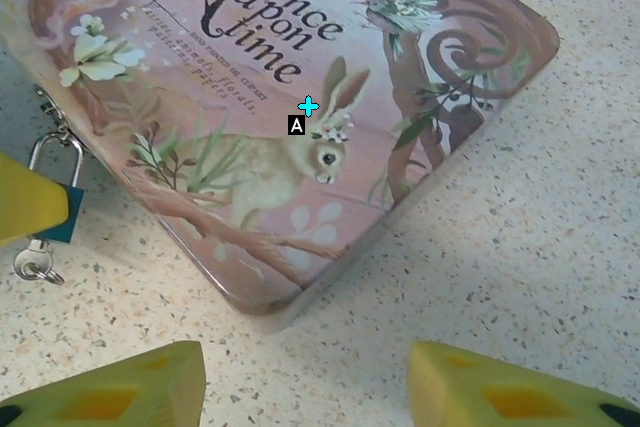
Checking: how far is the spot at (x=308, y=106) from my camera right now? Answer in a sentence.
That's 0.158 meters.
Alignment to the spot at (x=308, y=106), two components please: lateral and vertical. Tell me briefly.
About 0.001 meters to the right and 0.036 meters up.
